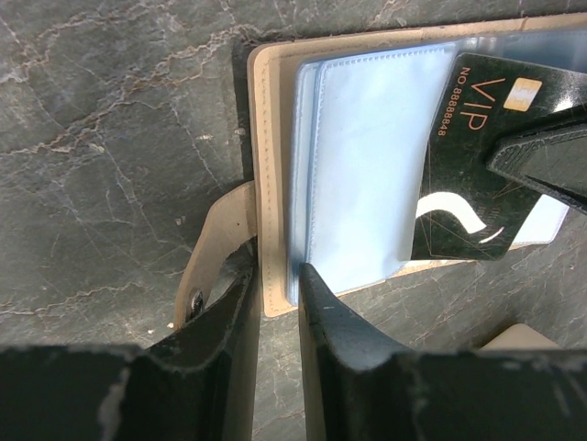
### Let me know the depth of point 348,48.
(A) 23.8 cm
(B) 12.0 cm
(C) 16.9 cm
B

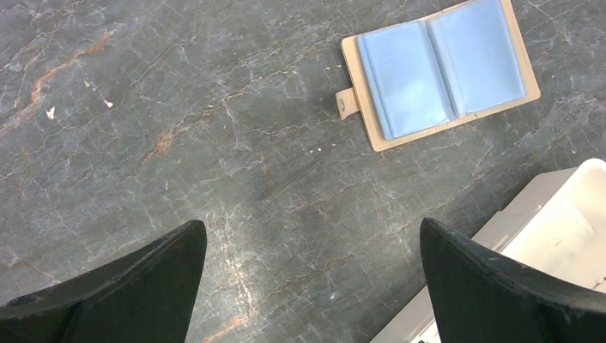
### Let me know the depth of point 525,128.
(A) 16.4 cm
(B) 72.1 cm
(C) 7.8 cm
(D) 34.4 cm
D

